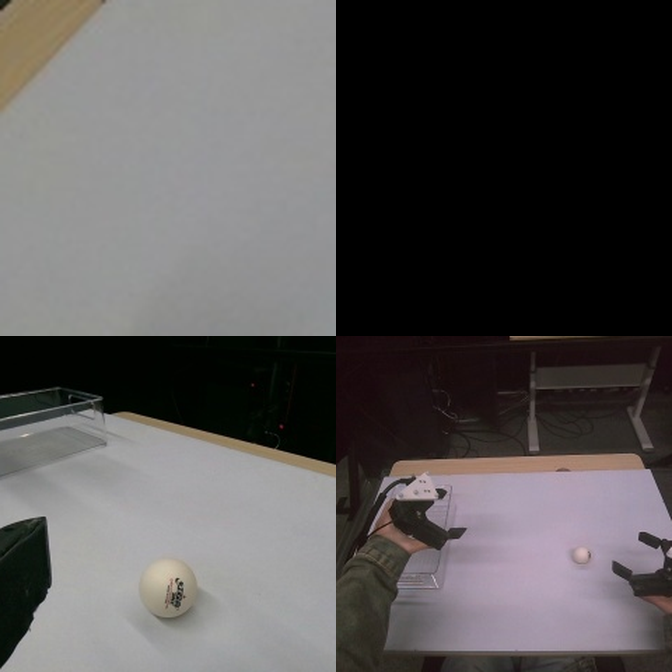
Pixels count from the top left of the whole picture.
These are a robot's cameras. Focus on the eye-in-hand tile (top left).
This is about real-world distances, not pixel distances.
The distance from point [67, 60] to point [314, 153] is eighteen centimetres.
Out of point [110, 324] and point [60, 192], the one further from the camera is point [60, 192].
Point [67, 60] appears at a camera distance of forty-five centimetres.
